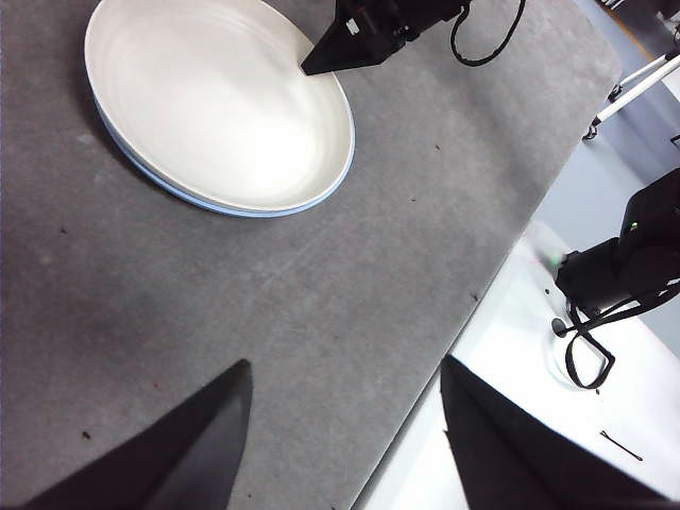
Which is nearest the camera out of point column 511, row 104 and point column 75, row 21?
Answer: point column 75, row 21
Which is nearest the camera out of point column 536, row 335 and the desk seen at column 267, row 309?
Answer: the desk seen at column 267, row 309
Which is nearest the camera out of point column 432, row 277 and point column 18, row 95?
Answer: point column 18, row 95
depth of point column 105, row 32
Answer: 34.1 cm
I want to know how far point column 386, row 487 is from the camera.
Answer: 33.6 cm
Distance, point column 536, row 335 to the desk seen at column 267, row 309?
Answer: 27.0 cm
